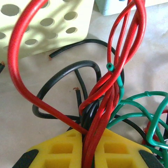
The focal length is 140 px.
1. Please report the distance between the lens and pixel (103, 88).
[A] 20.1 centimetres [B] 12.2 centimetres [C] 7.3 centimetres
C
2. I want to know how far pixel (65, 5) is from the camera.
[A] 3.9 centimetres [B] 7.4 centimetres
B
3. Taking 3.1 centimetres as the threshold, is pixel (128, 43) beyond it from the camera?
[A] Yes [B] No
A
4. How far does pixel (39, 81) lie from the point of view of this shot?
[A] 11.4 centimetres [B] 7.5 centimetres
A
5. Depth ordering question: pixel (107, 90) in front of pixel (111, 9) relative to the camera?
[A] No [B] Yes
B
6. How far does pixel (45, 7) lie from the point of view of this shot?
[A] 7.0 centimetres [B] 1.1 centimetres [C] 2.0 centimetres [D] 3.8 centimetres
A
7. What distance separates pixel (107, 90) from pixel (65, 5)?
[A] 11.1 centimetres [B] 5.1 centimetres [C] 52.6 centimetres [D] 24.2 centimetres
B
